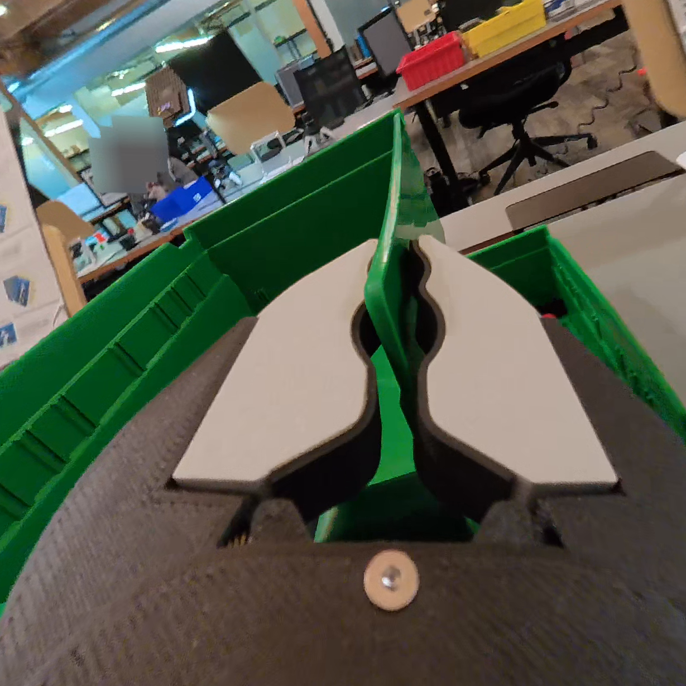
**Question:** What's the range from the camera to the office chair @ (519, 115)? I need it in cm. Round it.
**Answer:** 201 cm

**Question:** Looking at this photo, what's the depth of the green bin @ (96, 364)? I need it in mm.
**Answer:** 273 mm

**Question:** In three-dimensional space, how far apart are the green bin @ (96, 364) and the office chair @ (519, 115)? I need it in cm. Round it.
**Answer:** 233 cm

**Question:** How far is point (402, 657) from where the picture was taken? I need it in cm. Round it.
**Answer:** 5 cm

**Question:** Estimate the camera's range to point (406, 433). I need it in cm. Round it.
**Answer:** 23 cm

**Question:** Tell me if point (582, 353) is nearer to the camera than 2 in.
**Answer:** no

